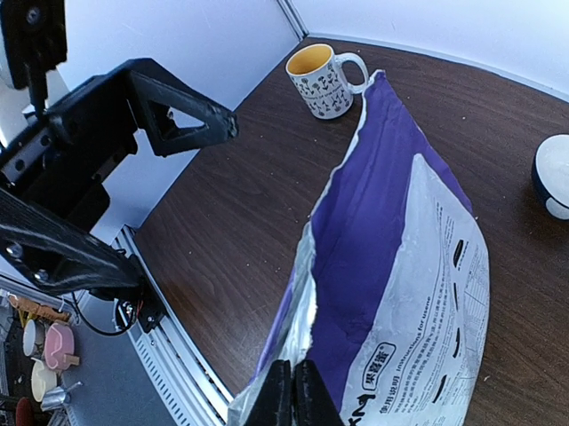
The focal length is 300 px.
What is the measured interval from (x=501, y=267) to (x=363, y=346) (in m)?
0.31

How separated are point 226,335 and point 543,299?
453 millimetres

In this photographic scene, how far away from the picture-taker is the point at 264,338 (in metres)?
0.41

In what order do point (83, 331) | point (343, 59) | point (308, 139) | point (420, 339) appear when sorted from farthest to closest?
point (83, 331) > point (308, 139) > point (343, 59) > point (420, 339)

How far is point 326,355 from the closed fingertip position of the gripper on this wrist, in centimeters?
1.4

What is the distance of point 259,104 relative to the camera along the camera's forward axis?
67.2cm

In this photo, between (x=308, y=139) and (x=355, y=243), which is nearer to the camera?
(x=355, y=243)

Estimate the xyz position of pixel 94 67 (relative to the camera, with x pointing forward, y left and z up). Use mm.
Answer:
(487, 404, 299)

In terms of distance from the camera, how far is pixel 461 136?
410 mm

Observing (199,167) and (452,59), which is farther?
(199,167)

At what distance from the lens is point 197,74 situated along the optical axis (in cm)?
65.8

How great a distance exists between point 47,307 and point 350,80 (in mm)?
950

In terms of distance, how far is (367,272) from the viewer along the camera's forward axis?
0.12 meters

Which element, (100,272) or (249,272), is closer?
(100,272)

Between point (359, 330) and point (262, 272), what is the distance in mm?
363

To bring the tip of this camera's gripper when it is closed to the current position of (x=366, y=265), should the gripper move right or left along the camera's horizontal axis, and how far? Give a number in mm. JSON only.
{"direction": "right", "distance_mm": 29}

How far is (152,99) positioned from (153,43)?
1.783 ft

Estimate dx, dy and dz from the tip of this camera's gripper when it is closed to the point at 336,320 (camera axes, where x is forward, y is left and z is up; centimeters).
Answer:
(1.3, -1.6, 1.4)

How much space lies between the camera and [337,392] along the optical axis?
10.0 centimetres

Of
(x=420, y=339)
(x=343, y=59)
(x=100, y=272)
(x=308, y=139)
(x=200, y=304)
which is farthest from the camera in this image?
(x=308, y=139)

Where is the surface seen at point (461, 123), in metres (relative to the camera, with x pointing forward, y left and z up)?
(0.419, -0.279, 0.141)

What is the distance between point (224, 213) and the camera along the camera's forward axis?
22.04 inches

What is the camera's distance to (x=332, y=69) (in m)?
0.46

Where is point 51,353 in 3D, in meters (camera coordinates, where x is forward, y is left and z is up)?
(0.536, 0.603, -0.362)

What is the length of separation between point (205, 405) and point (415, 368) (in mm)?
399

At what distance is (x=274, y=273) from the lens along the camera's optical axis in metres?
0.45

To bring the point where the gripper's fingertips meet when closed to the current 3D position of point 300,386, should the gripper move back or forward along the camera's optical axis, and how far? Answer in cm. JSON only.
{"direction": "back", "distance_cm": 1.8}
